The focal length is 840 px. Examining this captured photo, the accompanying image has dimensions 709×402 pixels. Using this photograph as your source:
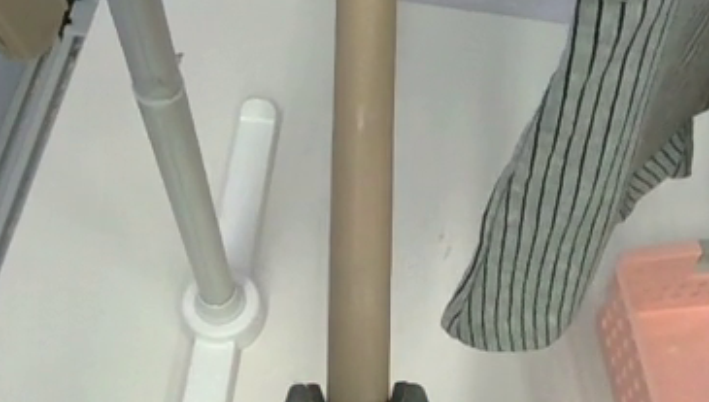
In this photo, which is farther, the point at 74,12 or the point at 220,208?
the point at 74,12

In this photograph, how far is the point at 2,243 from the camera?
26.23 inches

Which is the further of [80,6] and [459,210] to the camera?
[80,6]

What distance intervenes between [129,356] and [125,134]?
19.6cm

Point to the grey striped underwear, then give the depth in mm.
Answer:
(628, 121), 280 mm

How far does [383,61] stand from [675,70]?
0.200 m

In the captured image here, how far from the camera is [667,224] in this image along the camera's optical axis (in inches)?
26.52

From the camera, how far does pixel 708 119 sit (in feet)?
2.393

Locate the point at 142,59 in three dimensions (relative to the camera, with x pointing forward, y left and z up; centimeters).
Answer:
(37.9, 9.2, 6.1)

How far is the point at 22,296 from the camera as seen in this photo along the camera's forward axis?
2.043 ft

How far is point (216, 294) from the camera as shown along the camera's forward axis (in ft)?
1.860

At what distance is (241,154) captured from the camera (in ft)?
2.214

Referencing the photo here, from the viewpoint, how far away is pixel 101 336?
607mm

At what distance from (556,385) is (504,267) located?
0.940ft

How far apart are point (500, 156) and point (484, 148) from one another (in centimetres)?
1.5

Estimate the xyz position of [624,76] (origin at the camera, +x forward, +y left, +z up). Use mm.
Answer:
(257, -82, 37)

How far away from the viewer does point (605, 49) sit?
0.242 metres

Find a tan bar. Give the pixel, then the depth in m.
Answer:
[364, 179], 0.133 m
